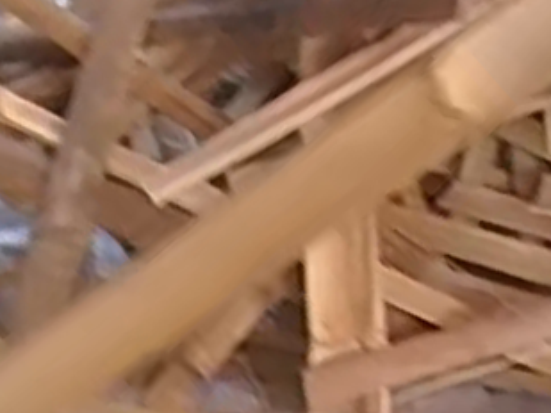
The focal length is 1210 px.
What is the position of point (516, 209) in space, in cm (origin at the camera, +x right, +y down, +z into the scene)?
(19.5, 0.2, 96.6)

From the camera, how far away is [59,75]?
102.5cm

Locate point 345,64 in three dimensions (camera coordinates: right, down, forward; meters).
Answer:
(0.051, -0.103, 0.882)

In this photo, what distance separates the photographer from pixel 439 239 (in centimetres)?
97.1

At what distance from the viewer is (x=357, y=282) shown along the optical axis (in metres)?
0.876

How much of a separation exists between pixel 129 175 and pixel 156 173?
2.0 cm

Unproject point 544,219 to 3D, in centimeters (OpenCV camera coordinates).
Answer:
(21.6, 1.1, 95.2)

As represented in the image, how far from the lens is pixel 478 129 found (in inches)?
17.63

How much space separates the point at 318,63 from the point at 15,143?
23.4 cm

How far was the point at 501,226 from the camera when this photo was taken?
959mm

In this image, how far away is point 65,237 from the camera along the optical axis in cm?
88.4

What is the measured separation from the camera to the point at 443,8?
830 millimetres

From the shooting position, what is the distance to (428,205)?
1012 mm

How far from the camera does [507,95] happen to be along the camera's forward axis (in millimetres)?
445
